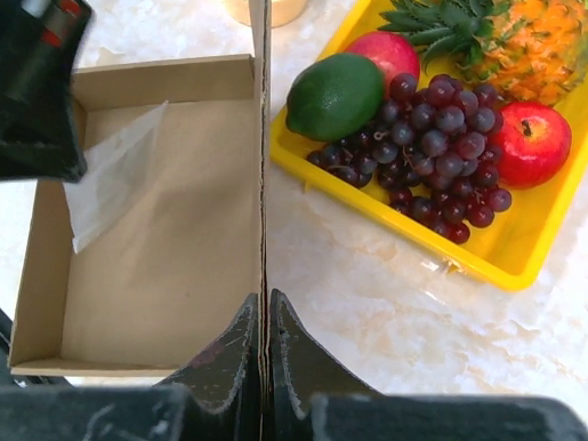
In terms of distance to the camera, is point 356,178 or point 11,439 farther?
point 356,178

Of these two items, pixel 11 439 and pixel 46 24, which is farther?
pixel 46 24

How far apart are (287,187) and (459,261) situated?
0.17 meters

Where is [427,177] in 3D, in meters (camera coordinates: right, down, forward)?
(0.115, -0.037, 0.393)

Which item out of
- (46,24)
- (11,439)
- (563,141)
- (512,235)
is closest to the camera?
(11,439)

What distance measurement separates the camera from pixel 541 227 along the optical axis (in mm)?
368

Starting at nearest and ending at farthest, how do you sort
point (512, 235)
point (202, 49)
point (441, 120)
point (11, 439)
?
point (11, 439), point (441, 120), point (512, 235), point (202, 49)

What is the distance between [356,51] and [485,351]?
28.8 centimetres

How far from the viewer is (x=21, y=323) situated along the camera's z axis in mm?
336

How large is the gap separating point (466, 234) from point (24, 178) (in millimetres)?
335

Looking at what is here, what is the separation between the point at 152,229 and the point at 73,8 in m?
0.25

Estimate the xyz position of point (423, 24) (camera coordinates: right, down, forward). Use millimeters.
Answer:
(120, -182, 426)

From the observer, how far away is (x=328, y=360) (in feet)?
0.29

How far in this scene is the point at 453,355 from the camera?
0.39m

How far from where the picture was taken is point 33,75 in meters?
0.19

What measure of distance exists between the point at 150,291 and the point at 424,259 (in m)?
0.25

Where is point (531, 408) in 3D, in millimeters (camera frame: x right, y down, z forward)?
(18, 14, 34)

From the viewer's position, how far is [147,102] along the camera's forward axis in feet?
1.45

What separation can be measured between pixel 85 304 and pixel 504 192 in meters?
0.37

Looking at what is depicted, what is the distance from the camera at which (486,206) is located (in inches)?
14.68

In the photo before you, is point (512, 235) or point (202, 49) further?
point (202, 49)

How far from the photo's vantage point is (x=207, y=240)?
0.41 metres

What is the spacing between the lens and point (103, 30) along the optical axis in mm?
486
